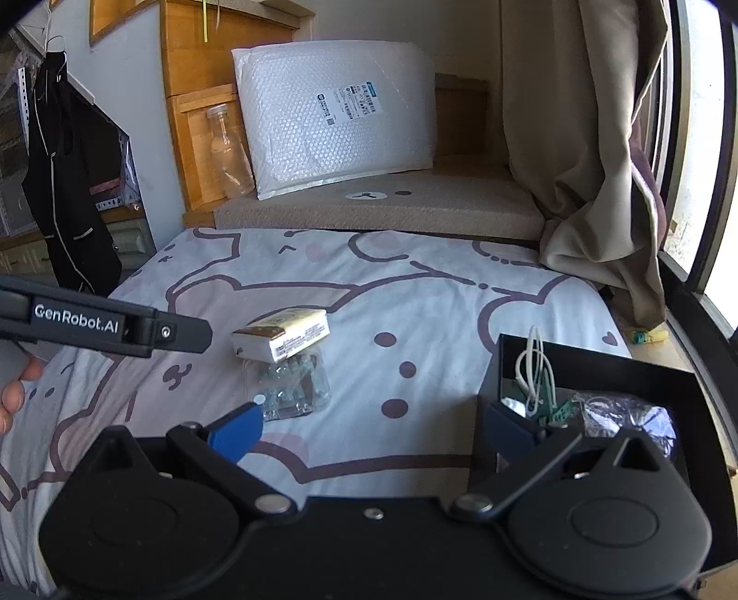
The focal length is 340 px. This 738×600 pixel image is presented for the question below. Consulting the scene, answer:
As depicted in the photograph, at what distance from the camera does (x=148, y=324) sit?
11.6 cm

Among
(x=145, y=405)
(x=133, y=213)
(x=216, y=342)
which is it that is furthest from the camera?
(x=133, y=213)

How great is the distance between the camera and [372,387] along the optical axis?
285 mm

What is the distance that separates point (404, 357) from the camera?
31.1 cm

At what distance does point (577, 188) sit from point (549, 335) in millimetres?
308

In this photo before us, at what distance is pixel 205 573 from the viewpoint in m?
0.04

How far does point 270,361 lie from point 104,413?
0.20 m

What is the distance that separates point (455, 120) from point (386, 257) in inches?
23.77

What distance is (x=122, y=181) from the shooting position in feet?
1.92

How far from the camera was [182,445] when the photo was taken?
0.233 ft

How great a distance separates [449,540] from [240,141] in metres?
0.67

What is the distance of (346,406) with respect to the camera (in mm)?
270

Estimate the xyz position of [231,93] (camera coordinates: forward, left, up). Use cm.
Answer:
(49.6, 27.1, 42.1)

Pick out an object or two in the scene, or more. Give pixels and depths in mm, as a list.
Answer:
- case (291,388): 275 mm
- black box (600,365): 224 mm

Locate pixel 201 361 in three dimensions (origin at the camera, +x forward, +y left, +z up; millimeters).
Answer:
(311, 175, -42)

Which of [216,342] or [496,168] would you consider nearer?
[216,342]

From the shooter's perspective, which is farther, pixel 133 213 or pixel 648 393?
pixel 133 213

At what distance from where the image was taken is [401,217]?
498 mm
